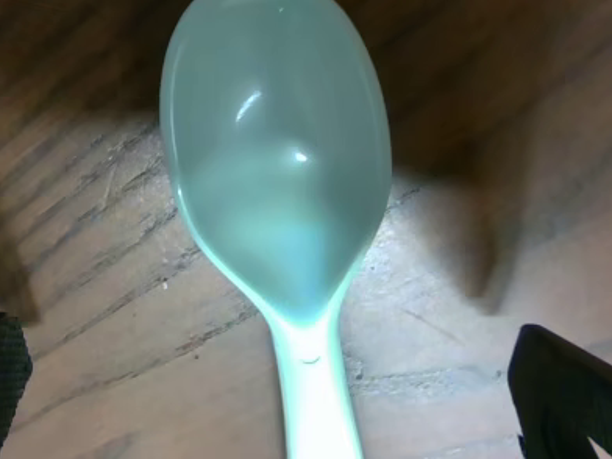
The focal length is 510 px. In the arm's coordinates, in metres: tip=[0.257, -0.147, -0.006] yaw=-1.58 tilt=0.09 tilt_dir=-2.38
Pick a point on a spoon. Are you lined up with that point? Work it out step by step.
Spoon: at (273, 114)
Where the gripper would land: (257, 325)
Gap right in the picture ≈ 0.002 m
Gap up in the picture ≈ 0.048 m
Picture right, in the arm's axes = (cos(yaw), sin(yaw)) = (cos(-1.58), sin(-1.58)) = (-0.009, -1.000)
Picture up, in the arm's axes = (-sin(yaw), cos(yaw)) = (1.000, -0.009)
Move = gap right · picture right + gap up · picture up = 0.002 · (-0.009, -1.000) + 0.048 · (1.000, -0.009) = (0.048, -0.002) m
New position = tip + move = (0.257, -0.147) + (0.048, -0.002) = (0.305, -0.149) m
Length of the move = √(0.048² + (-0.002)²) = 0.048 m
Lined up (within 0.02 m)? 0.048 ≥ 0.02, so no
